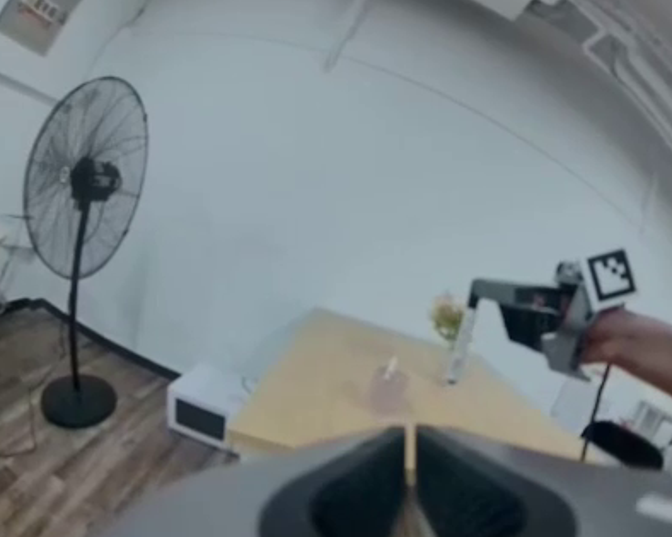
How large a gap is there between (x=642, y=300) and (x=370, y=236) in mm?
2413

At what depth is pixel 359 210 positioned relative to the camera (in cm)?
135.6

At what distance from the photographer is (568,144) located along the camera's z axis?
3.975 feet

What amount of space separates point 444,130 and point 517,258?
875 millimetres

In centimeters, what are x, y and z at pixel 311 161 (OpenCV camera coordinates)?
(-14.4, -56.9, 136.6)

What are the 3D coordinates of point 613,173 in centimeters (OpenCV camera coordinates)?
(198.3, -81.8, 118.0)

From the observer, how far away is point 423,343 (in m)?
1.270

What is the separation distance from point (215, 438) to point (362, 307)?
3.268 feet

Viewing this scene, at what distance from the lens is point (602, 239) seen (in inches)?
47.96

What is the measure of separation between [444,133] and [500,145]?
36.1 centimetres

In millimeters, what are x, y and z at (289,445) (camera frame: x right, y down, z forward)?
(-90, 285, 373)

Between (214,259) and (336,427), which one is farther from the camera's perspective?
(214,259)

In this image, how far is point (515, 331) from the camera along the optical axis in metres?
0.283

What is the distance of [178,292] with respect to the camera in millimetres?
1471

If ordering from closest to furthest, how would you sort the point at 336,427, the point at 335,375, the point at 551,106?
the point at 336,427 < the point at 335,375 < the point at 551,106

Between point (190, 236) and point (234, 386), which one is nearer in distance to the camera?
point (234, 386)

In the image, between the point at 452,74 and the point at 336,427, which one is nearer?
the point at 336,427

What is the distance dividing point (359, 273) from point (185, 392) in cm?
103.3

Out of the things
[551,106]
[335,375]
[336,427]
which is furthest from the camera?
[551,106]

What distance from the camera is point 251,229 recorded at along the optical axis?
141.1 cm

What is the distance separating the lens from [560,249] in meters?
1.257

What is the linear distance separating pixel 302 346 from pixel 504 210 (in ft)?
4.331

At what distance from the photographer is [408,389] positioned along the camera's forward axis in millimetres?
683
